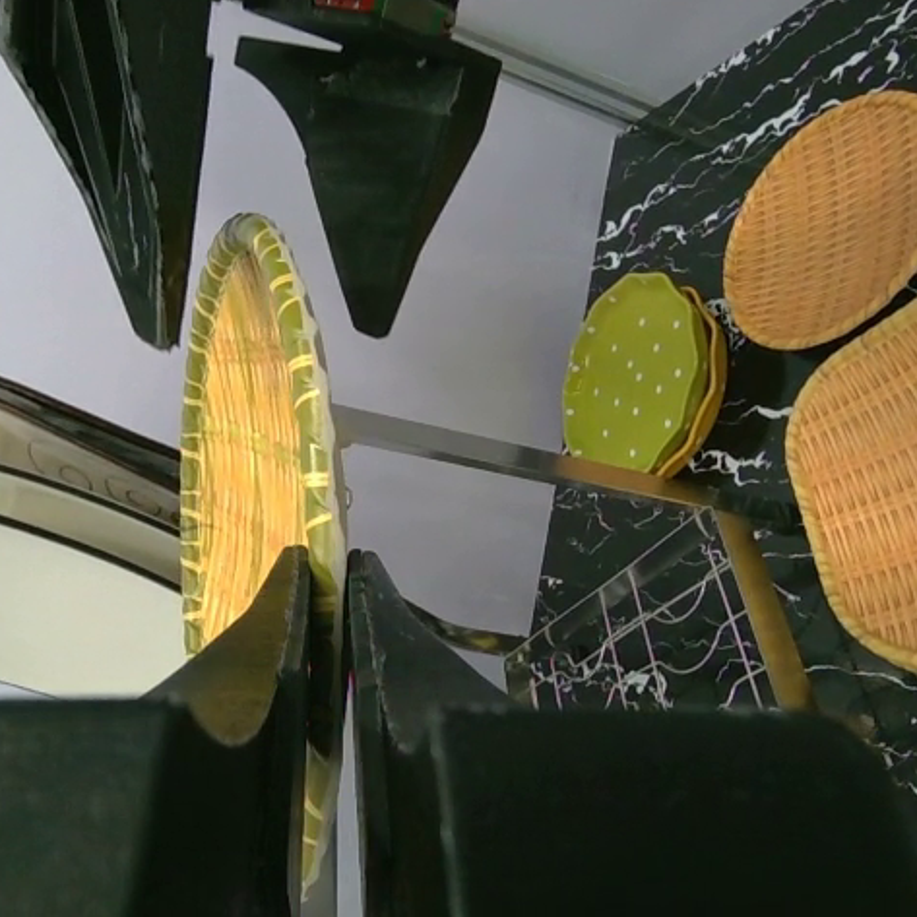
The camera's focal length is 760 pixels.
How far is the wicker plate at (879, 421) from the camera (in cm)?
44.8
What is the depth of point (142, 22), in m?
0.142
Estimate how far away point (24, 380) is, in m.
0.677
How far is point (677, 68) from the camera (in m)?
0.759
